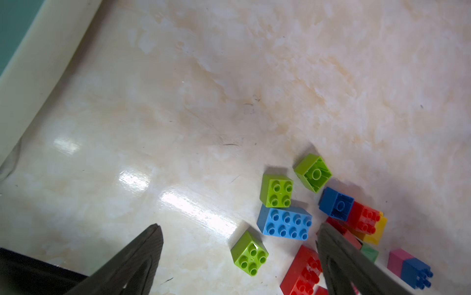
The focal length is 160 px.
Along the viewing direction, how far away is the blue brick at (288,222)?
0.197 m
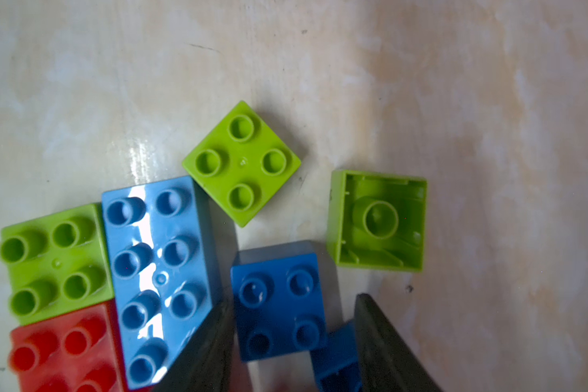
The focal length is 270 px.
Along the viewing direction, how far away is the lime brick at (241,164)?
0.097 m
